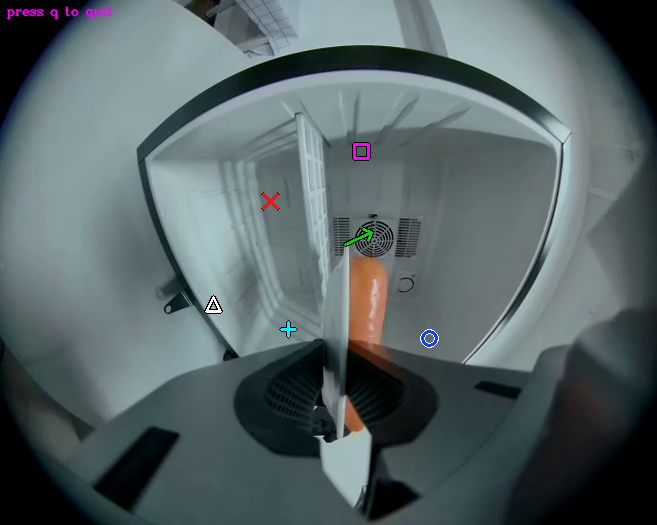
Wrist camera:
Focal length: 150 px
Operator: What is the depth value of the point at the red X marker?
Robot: Approximately 286 mm
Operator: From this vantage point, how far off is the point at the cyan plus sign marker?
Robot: Approximately 314 mm
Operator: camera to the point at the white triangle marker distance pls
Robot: Approximately 199 mm
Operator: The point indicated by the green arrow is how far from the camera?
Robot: Approximately 299 mm
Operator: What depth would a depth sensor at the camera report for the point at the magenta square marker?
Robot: Approximately 227 mm
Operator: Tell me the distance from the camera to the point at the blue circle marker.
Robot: Approximately 273 mm
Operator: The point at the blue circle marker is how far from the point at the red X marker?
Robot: Approximately 434 mm
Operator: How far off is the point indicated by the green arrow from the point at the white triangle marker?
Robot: Approximately 304 mm
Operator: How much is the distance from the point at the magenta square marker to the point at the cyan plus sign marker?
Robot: Approximately 375 mm
